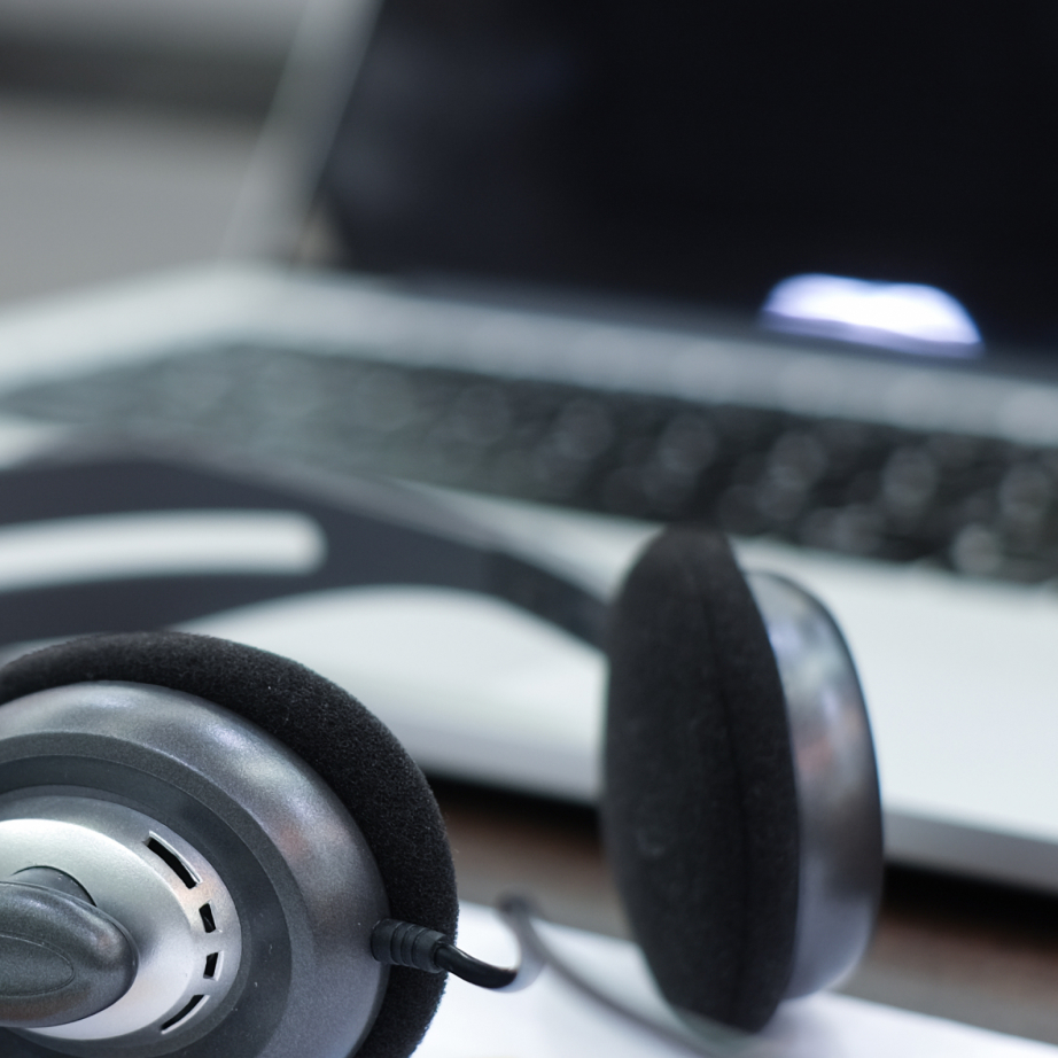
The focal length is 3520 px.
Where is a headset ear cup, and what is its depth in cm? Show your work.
Location: (703, 784)
Edges: (676, 527), (725, 1024)
Size in the image = √((725 − 676)² + (1024 − 527)²) = 499 px
Real size ≈ 5.8 cm
Depth = focal length × real size / size in the image = 3520 × 5.8 / 499 = 40.9 cm
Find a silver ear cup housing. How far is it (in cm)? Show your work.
Location: (826, 786)
Edges: (804, 590), (842, 977)
Size in the image = √((842 − 804)² + (977 − 590)²) = 389 px
Real size ≈ 4.5 cm
Depth = focal length × real size / size in the image = 3520 × 4.5 / 389 = 40.7 cm
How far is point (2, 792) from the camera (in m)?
0.403
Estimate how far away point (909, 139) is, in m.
0.707
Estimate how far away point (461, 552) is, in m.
0.515
